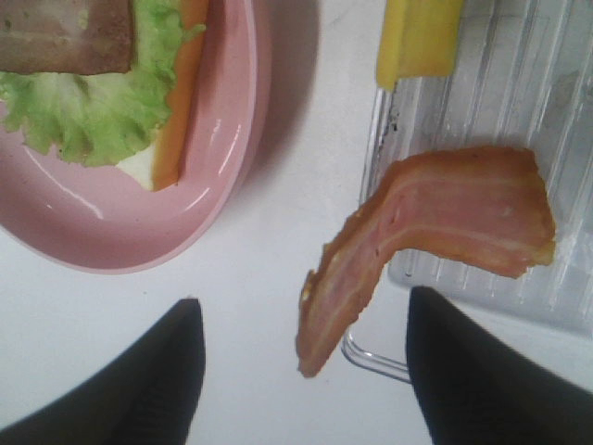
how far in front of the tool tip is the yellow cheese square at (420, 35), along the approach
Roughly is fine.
Around 5 centimeters to go.
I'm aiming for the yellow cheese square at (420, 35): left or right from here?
Right, that's it.
